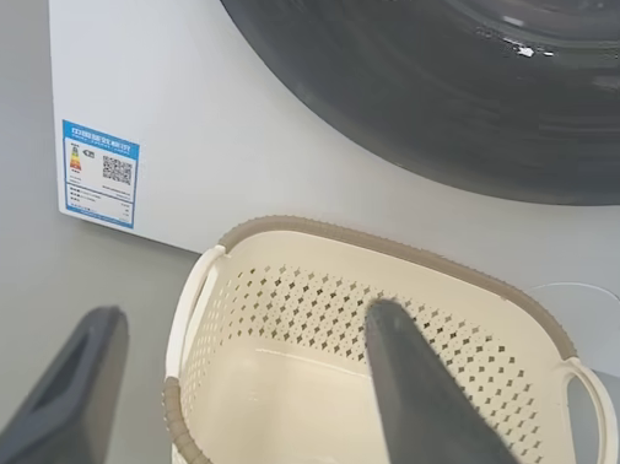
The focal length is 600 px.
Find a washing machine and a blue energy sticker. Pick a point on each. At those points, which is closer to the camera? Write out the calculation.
Washing machine: at (544, 28), depth: about 36.5 cm
Blue energy sticker: at (97, 155), depth: about 49.5 cm
Comparison: 36.5 < 49.5
Closer to the camera: washing machine
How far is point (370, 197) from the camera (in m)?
0.47
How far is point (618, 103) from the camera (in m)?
0.34
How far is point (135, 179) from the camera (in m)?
0.51
